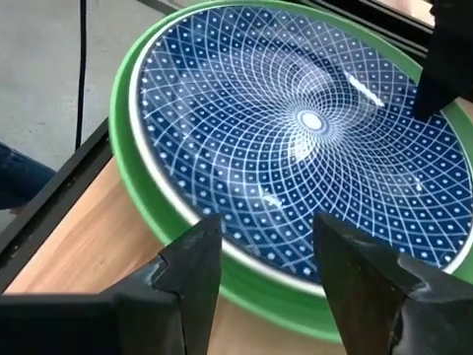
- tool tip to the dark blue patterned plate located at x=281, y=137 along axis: 11cm
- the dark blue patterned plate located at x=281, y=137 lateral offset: right by 2cm
